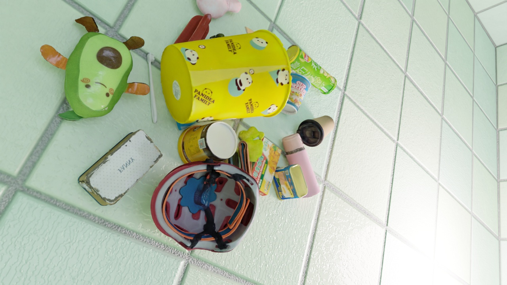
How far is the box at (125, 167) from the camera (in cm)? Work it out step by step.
Edge pixels: (91, 195), (150, 137)
Real span across the view ≈ 18.0 cm
Span in pixels = √((150 − 91)² + (195 − 137)²) = 83 px
Focal length ≈ 360 px
Depth = focal length × real span / span in pixels = 360 × 18.0 / 83 = 78.1 cm
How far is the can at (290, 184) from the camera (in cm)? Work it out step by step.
Edge pixels: (290, 164), (290, 198)
Real span across the view ≈ 10.1 cm
Span in pixels = 198 − 164 = 34 px
Depth = focal length × real span / span in pixels = 360 × 10.1 / 34 = 106.9 cm
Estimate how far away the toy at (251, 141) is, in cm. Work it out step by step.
Edge pixels: (242, 130), (256, 161)
Real span across the view ≈ 9.7 cm
Span in pixels = √((256 − 242)² + (161 − 130)²) = 34 px
Depth = focal length × real span / span in pixels = 360 × 9.7 / 34 = 102.7 cm
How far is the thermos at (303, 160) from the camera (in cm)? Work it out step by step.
Edge pixels: (289, 135), (311, 196)
Real span across the view ≈ 20.7 cm
Span in pixels = √((311 − 289)² + (196 − 135)²) = 65 px
Depth = focal length × real span / span in pixels = 360 × 20.7 / 65 = 114.6 cm
